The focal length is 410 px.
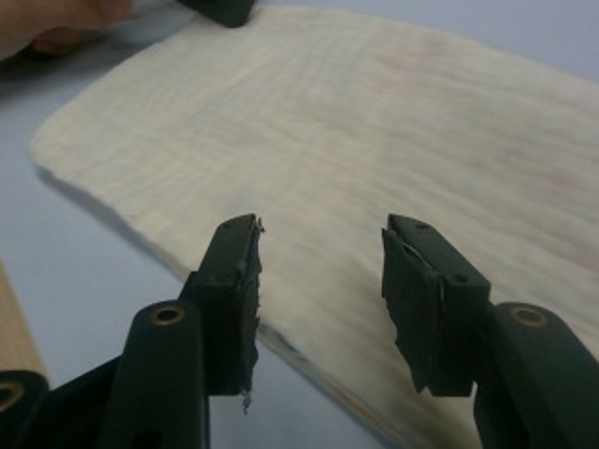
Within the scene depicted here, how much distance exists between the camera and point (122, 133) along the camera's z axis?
0.654 feet

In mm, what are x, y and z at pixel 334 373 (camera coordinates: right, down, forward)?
(10, 44, 121)

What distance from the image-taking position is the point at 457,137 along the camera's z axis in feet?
0.53

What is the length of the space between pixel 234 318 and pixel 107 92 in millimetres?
197

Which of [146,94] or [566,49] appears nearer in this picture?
[566,49]

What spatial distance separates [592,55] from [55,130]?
254 millimetres

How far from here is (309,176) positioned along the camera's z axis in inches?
6.45

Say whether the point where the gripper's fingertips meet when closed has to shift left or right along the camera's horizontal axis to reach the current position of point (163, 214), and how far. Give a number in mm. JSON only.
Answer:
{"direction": "left", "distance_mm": 62}

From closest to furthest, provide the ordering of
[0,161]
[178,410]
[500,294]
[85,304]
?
[178,410] → [500,294] → [85,304] → [0,161]

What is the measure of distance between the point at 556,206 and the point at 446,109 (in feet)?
0.19

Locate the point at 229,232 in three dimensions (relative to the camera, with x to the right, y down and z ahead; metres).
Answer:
(-0.016, 0.002, 0.092)

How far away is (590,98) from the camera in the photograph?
0.523 feet

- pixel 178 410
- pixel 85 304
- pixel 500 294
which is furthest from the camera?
pixel 85 304

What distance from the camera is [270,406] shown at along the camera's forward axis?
0.393 ft

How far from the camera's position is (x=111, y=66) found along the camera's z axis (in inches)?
9.39

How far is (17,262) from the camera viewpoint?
16.8 centimetres

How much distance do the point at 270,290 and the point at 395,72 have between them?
118 mm

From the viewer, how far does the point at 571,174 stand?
0.14m

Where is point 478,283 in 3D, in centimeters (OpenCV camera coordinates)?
(3.1, 1.0, 7.1)

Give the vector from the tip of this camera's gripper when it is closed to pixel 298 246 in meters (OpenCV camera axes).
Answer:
(-0.006, 0.001, 0.035)

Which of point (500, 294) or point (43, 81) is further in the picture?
point (43, 81)

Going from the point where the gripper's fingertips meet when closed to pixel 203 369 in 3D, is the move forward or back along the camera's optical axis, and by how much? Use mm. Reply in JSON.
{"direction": "back", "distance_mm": 55}

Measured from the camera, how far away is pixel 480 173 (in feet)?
0.49

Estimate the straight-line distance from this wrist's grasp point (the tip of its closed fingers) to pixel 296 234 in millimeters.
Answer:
38

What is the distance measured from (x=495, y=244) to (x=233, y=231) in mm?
89

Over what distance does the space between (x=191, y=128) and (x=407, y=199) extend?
107 mm

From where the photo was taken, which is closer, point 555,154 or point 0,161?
point 555,154
